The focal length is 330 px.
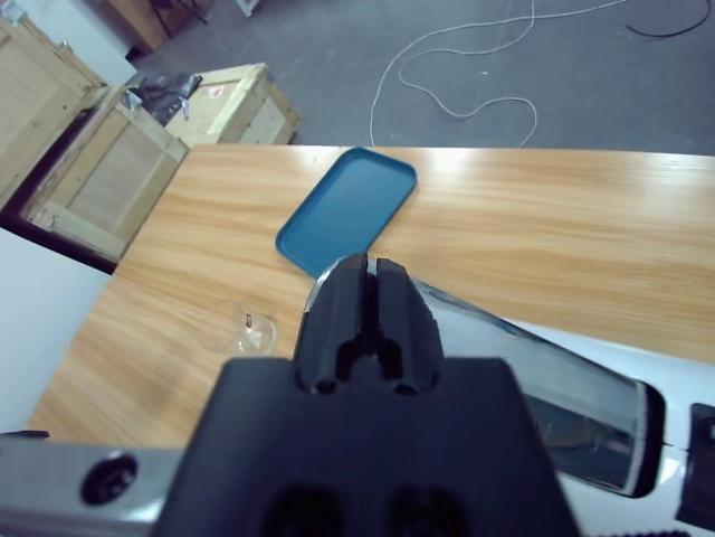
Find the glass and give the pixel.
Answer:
[247, 329]

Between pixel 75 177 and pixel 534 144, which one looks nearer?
pixel 75 177

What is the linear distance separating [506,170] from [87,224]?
960 mm

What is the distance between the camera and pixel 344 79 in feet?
6.479

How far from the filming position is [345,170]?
0.591 metres

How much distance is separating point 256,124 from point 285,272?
94.7 cm

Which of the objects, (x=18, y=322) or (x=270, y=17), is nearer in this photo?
(x=18, y=322)

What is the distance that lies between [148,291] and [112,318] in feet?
0.314

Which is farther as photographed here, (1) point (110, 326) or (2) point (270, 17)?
(2) point (270, 17)

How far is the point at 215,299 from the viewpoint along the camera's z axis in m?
0.581

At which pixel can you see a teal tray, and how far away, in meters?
[344, 208], 0.554 meters

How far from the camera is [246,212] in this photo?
25.39 inches

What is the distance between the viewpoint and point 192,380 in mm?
525

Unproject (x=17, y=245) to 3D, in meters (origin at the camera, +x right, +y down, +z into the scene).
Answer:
(-0.653, -0.071, 0.600)

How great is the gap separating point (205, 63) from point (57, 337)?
3.000m

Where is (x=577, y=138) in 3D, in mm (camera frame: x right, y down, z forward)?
(814, -562, 1273)

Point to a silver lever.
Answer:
(536, 382)

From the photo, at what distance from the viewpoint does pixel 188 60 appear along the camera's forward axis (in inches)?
116.37

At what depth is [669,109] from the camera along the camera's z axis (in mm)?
1182

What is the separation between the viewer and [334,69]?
2.061 metres
